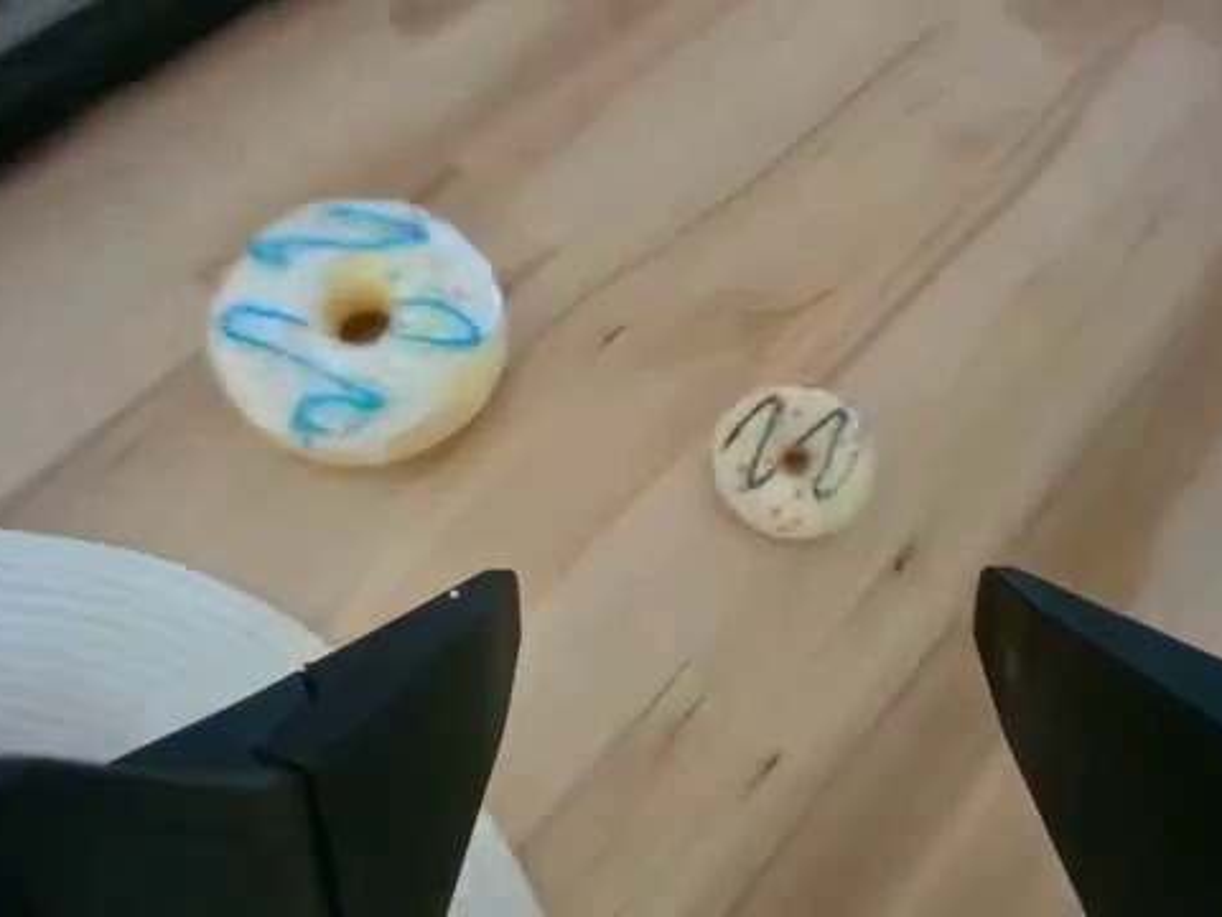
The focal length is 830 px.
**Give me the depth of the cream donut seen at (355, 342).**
About 24.1 cm from the camera.

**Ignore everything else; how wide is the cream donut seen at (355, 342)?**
Around 8.1 cm across.

